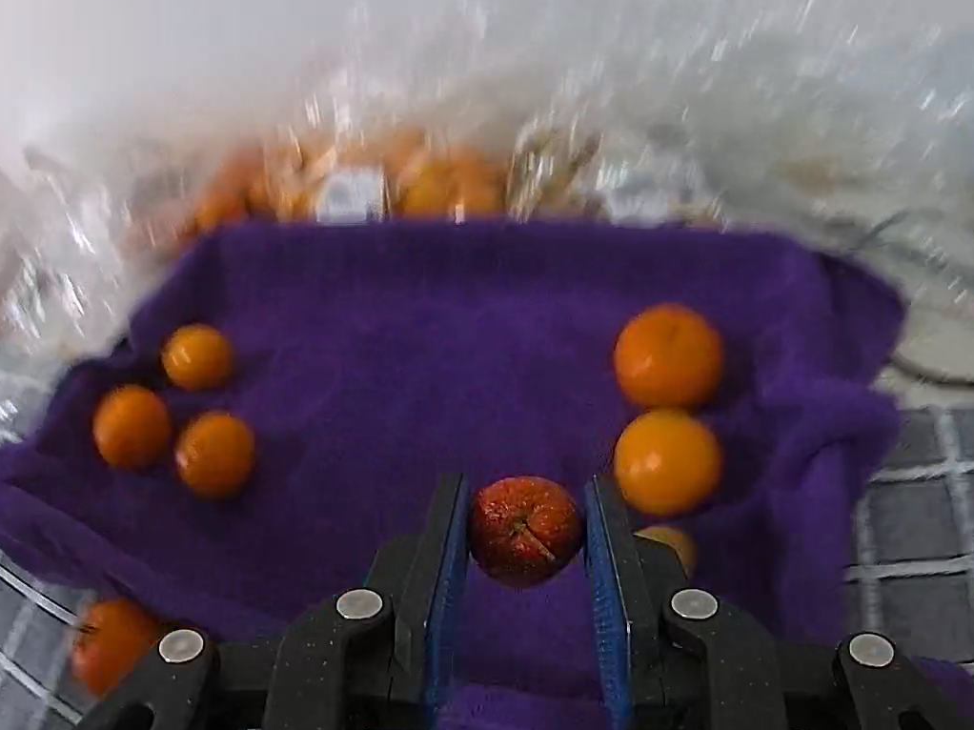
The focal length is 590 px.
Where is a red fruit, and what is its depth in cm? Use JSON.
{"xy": [522, 527], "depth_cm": 10.6}
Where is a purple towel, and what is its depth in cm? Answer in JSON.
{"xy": [400, 354], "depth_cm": 26.4}
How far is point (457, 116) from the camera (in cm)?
34.9
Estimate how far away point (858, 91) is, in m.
0.257
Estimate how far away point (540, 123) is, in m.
0.336
